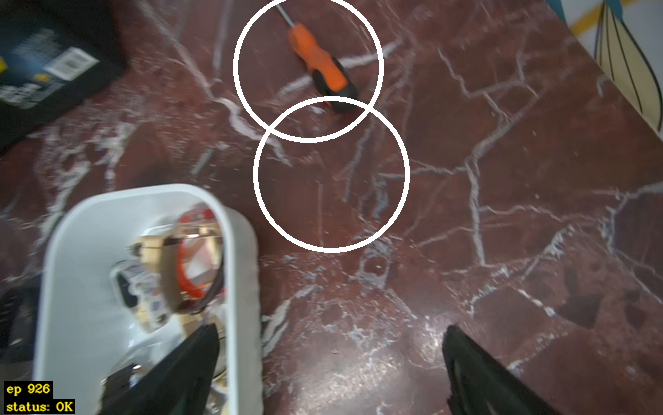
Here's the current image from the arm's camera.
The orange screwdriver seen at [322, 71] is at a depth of 20.7 cm.
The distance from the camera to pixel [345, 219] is 21.7 cm.
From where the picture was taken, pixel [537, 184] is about 19.3 cm away.
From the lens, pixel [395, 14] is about 23.4 cm away.
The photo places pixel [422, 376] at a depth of 18.9 cm.
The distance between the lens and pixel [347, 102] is 20.5 cm.
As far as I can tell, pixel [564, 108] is 19.7 cm from the camera.
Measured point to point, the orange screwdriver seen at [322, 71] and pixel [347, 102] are 3.4 cm apart.
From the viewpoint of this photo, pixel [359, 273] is 20.8 cm away.
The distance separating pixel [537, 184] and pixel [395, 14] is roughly 19.8 cm.
